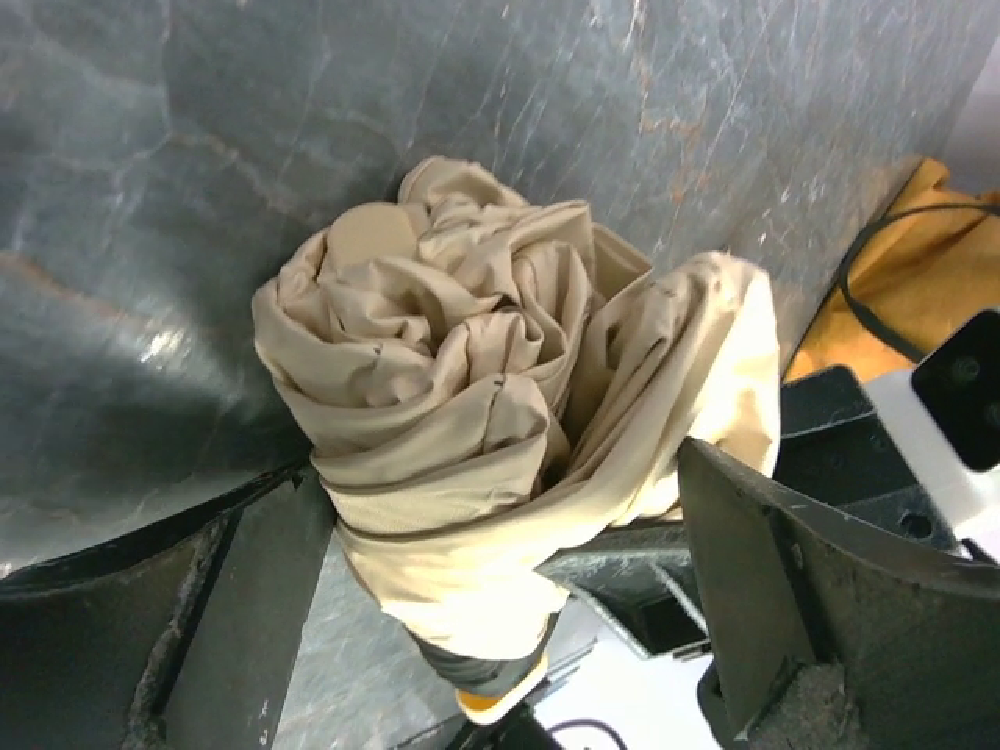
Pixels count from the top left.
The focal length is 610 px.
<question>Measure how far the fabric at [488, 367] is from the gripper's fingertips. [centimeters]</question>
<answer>4.1 cm.</answer>
